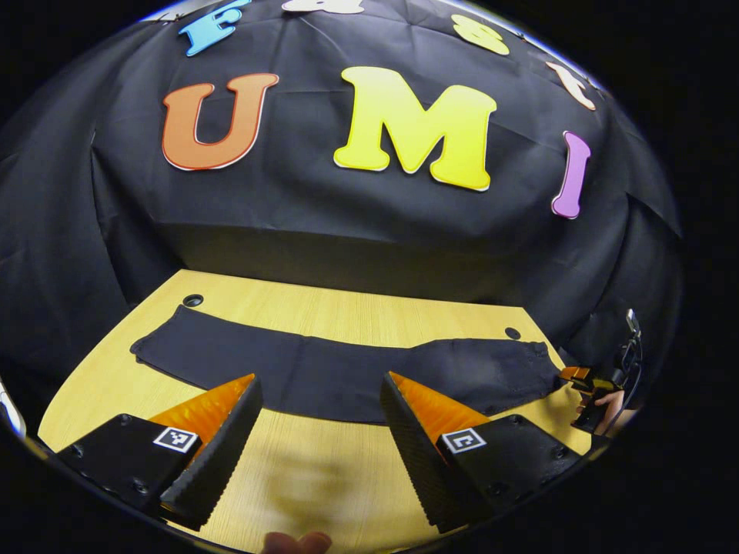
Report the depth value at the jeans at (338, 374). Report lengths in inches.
Approx. 15.3 inches.
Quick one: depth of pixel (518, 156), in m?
Approx. 0.434 metres.
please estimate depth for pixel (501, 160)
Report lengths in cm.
Approx. 44.4 centimetres.
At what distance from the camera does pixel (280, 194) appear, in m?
Approx. 0.476 metres.
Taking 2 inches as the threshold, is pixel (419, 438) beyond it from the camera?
Yes.
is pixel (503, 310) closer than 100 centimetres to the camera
Yes.
